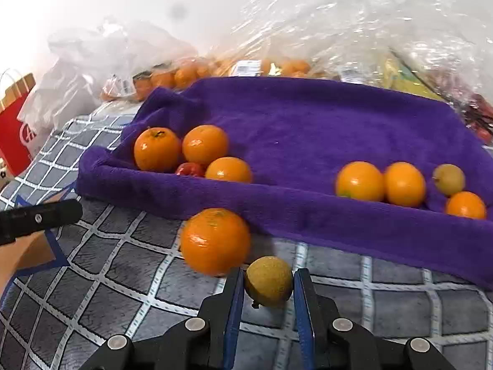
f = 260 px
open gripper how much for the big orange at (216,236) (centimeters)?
4.0 centimeters
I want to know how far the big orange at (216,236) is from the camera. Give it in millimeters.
137 millimeters
